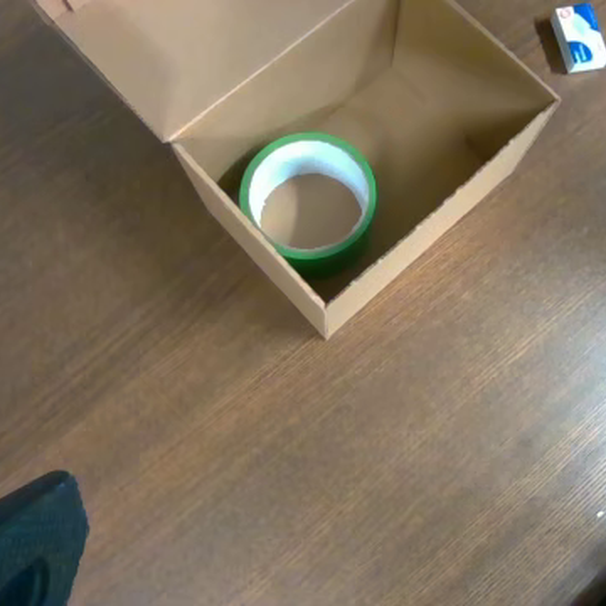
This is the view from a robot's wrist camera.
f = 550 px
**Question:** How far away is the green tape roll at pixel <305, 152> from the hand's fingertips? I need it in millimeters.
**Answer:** 328

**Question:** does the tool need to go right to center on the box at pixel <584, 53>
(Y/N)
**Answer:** Y

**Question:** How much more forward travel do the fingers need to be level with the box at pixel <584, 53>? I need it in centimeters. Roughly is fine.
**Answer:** 40

